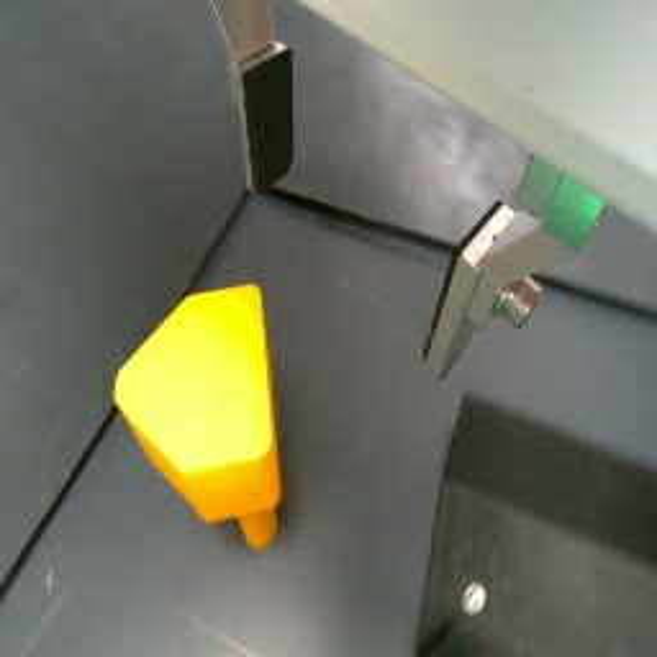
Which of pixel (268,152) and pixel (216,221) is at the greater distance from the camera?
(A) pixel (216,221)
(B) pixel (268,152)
(A) pixel (216,221)
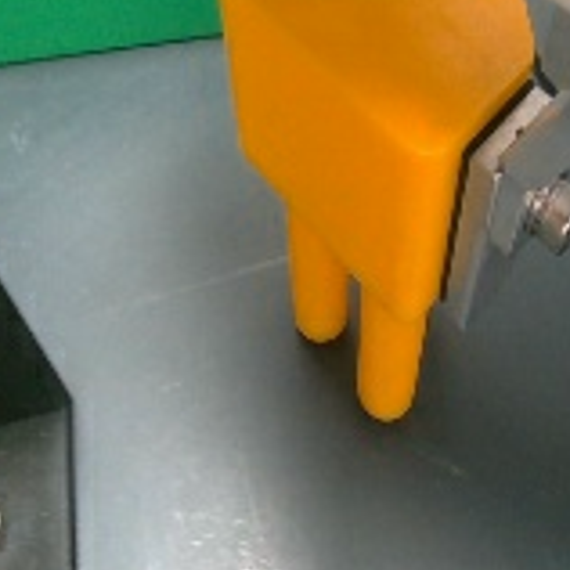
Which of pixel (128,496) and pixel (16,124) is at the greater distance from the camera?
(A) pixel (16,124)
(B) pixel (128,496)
(A) pixel (16,124)
